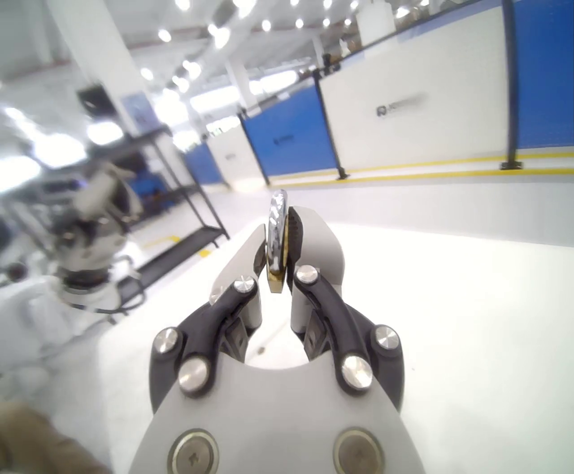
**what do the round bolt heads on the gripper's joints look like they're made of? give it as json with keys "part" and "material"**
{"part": "bolt heads", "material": "metal"}

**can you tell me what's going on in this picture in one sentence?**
a robot gripper is pinching a small shiny object over a white surface, in a bright indoor space with blue and white panels and another robot arm blurred on the left.

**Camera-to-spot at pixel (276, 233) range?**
0.11 metres

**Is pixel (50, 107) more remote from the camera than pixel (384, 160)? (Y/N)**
Y

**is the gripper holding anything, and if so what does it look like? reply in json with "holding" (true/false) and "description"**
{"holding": true, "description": "a small, narrow, shiny object, silver with a gold-coloured part"}

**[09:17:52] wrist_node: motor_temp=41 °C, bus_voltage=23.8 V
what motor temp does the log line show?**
41 °c

